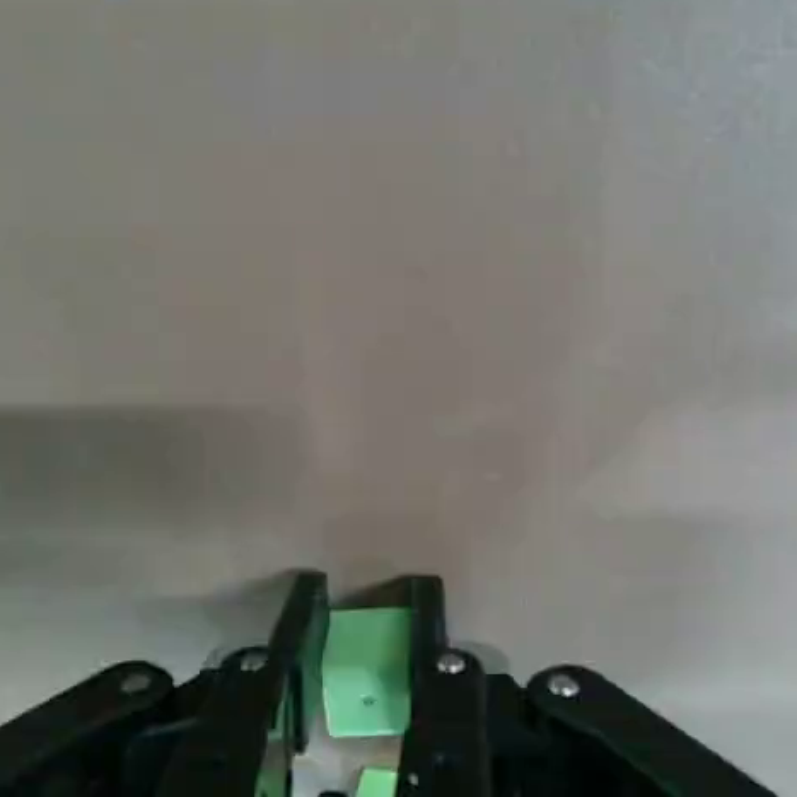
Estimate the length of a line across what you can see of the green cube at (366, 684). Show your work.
Actual size ≈ 2.7 cm
Edges: (366, 608), (366, 736)
Size in pixels = 736 − 608 = 128 px
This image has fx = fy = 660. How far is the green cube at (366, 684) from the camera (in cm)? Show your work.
Depth = focal length × actual size ÷ size in pixels = 660 × 2.7 ÷ 128 = 13.9 cm
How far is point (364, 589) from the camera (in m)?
0.149
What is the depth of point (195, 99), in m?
0.119
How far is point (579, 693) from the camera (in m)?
0.099
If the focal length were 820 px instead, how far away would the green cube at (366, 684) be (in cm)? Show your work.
Depth = focal length × actual size ÷ size in pixels = 820 × 2.7 ÷ 128 = 17.3 cm
